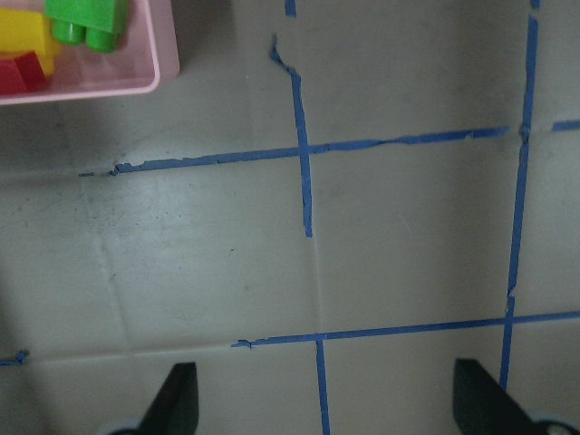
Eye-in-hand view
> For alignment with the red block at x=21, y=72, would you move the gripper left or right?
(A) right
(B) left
B
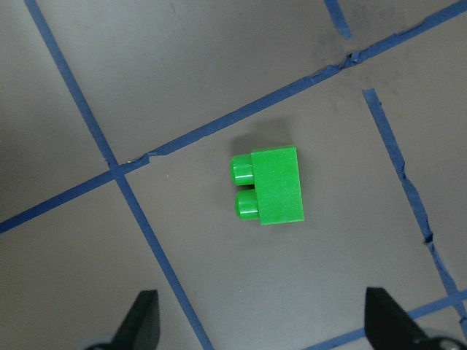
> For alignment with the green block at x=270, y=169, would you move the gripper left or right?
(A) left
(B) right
B
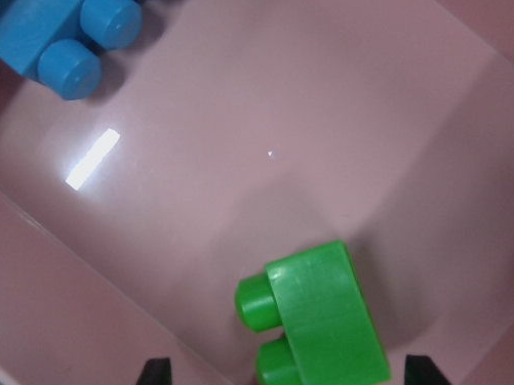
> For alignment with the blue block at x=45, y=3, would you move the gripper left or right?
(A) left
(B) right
A
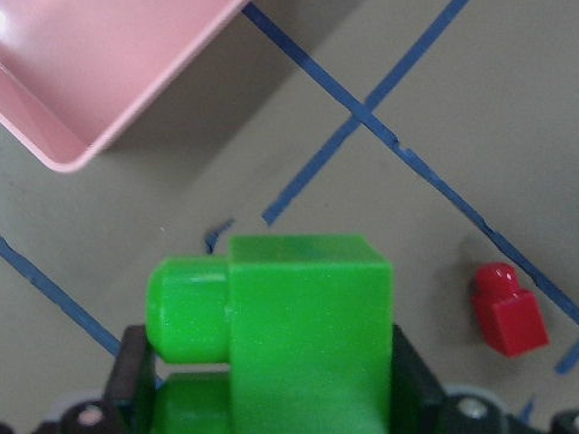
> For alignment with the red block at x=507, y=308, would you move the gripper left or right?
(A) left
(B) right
B
